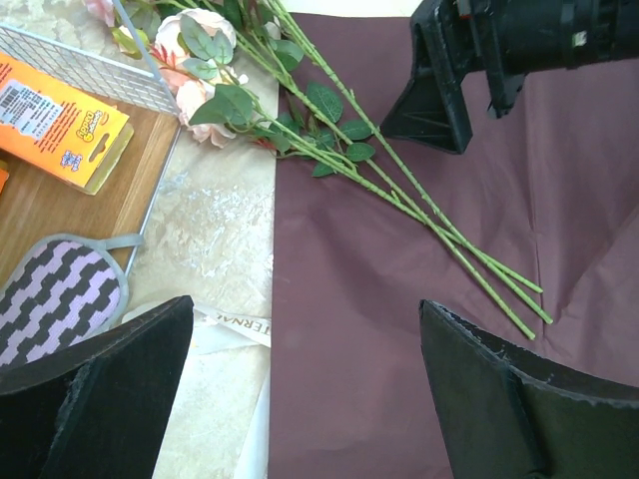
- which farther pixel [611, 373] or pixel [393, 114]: pixel [611, 373]
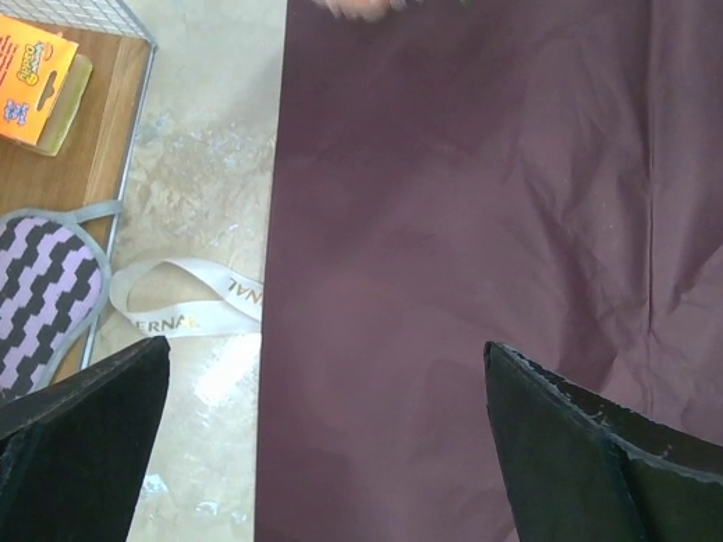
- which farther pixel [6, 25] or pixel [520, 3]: pixel [520, 3]
